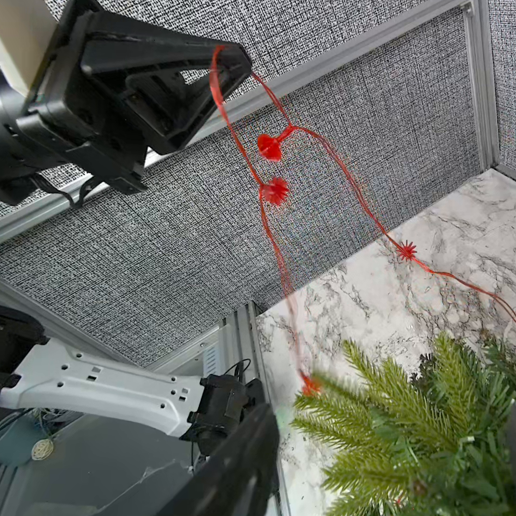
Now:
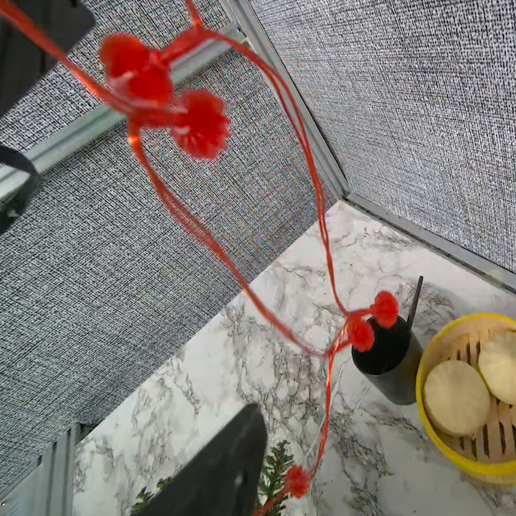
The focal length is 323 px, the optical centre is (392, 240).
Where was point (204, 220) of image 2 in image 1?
[382, 159]
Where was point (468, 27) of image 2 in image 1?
out of view
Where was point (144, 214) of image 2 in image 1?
[345, 141]
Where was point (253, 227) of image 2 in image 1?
[413, 175]
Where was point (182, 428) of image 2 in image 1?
[355, 325]
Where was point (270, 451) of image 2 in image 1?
[448, 360]
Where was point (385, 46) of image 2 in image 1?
out of view
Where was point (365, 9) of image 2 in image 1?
out of view
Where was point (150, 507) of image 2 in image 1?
on the gripper
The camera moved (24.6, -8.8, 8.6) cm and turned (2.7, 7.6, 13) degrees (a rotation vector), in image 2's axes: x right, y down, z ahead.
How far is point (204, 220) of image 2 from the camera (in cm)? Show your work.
In image 1: (382, 159)
Lens distortion: small
With the camera's turn undone = (382, 159) rotated by (-2.7, -7.6, -13) degrees = (323, 183)
Parallax in x = 323 − 204 = 119 px
Pixels from centre = 323 − 392 = -69 px
Depth = (focal length × move right − pixels from centre × move ahead) / parallax = (323 × 24.6 − (-69) × 8.6) / 119 = (7945.8 − (-593.4)) / 119 = 8539.2 / 119 = 71.8 cm
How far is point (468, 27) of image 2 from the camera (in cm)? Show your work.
In image 1: out of view, so can't triangulate
Depth ≈ 31.5 cm
